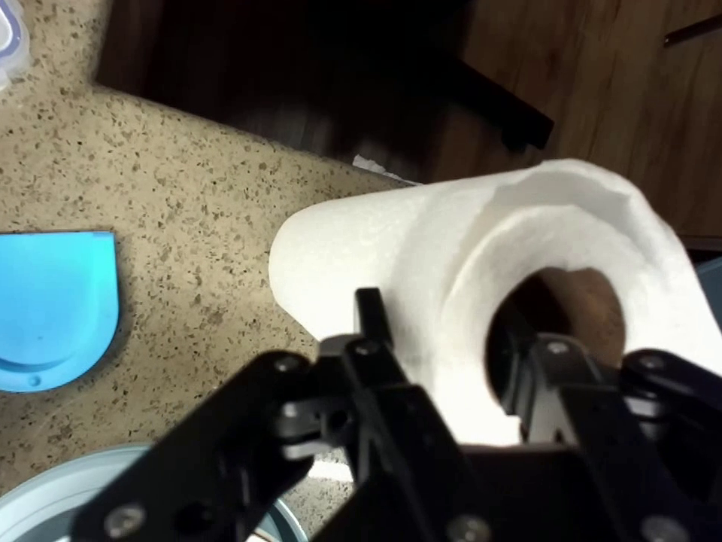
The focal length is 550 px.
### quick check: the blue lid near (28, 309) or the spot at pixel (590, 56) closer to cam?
The blue lid near (28, 309).

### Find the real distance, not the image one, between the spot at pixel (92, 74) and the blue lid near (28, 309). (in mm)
159 millimeters.

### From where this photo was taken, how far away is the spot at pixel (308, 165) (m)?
0.410 meters.

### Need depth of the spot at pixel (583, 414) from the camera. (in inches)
3.9 inches.

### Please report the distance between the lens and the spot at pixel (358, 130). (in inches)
51.4 inches.

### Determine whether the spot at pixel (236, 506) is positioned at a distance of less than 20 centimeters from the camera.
Yep.

